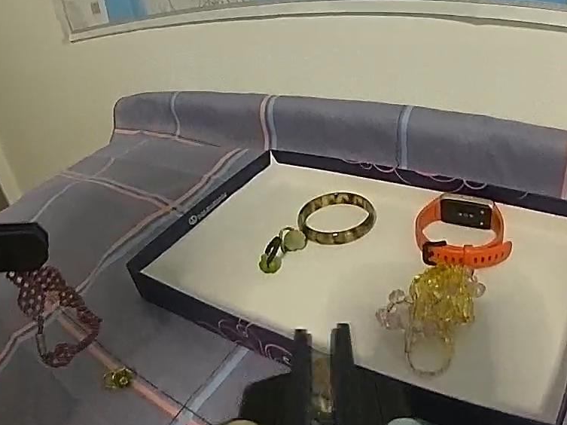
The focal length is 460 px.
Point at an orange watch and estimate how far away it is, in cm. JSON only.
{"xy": [458, 212], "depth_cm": 33.8}
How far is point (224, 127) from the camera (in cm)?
56.2
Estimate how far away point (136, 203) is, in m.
0.442
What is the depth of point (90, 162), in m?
0.547
